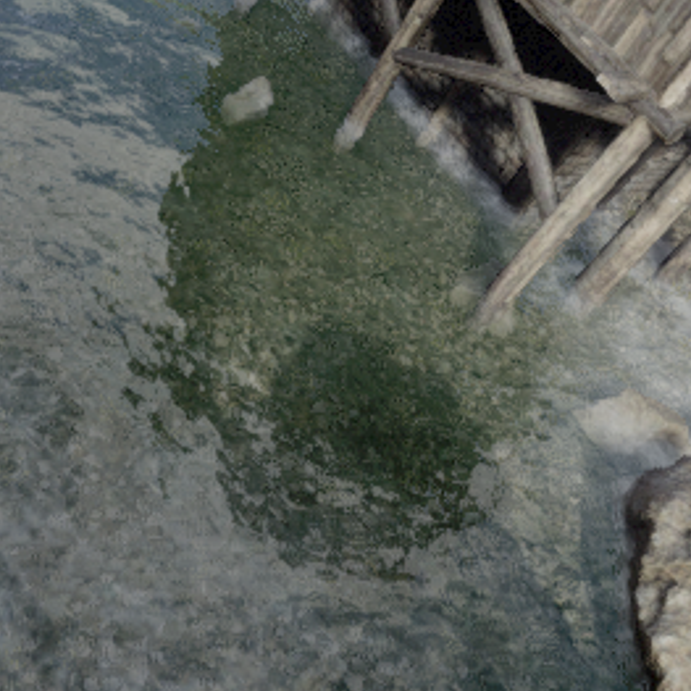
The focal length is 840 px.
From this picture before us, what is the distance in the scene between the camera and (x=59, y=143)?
1339 cm

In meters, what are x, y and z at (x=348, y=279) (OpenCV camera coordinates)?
(-0.03, -1.15, 14.28)

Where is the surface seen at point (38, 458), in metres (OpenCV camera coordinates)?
(-3.63, 1.31, 9.59)

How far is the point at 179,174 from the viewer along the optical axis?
1424 centimetres

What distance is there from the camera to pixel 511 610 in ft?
37.3

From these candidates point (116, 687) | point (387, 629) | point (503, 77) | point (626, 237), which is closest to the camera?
point (116, 687)

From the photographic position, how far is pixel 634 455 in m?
14.0

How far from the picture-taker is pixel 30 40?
14.9 meters

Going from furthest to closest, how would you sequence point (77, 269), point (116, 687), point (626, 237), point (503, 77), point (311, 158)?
point (311, 158) → point (626, 237) → point (503, 77) → point (77, 269) → point (116, 687)

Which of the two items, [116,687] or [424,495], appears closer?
[116,687]

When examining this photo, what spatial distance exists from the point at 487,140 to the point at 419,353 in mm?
5490

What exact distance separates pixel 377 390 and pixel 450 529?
2.28 metres

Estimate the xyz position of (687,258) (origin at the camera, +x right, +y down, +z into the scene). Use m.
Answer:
(6.31, -1.73, 16.91)

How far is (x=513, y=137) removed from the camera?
650 inches

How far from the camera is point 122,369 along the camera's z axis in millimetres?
11047

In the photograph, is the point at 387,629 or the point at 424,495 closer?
the point at 387,629

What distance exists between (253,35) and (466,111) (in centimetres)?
511

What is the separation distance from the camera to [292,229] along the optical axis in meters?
14.5

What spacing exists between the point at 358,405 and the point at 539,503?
2.90 meters

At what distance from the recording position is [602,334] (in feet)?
52.0

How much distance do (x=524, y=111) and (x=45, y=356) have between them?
8426 millimetres

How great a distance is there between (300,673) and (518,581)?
3495 mm

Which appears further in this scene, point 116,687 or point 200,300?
point 200,300
